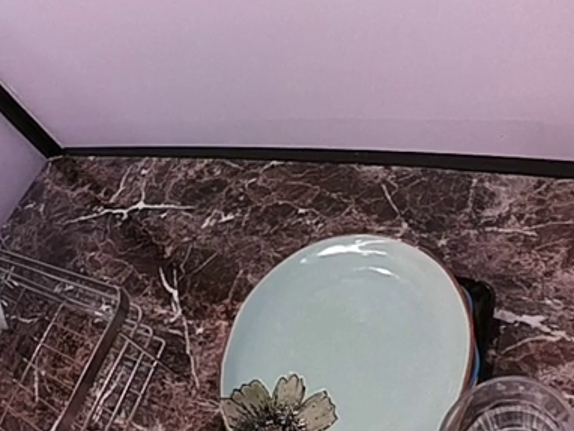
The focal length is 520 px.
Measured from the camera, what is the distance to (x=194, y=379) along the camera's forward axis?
1.562 feet

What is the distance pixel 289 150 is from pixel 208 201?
117mm

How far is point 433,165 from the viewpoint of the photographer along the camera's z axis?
508 millimetres

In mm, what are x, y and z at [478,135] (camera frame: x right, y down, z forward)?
(190, -79, 483)

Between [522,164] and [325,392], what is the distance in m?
0.29

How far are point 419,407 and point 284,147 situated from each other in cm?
40.5

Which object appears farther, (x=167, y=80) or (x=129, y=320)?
(x=167, y=80)

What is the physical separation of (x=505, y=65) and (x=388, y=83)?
0.12m

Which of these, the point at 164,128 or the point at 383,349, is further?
the point at 164,128

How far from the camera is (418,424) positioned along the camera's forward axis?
29.6 centimetres

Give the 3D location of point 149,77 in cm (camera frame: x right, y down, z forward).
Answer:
(-17.8, -17.9, 63.7)

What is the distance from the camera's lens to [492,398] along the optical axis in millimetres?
289

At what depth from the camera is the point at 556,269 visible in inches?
15.10

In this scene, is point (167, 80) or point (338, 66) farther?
point (167, 80)

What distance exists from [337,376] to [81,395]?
1.067 ft

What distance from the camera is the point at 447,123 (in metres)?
0.49

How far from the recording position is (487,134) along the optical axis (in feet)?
1.57

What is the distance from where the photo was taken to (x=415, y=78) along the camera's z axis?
46.1 centimetres

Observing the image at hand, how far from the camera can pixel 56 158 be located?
901mm

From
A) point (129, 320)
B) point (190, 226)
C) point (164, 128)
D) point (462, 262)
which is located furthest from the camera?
point (164, 128)

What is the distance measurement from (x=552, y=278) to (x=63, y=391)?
52.6cm

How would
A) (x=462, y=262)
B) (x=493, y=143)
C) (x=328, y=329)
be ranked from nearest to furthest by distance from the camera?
(x=328, y=329), (x=462, y=262), (x=493, y=143)

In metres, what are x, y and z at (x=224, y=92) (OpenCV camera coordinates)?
(-0.074, -0.146, 0.599)
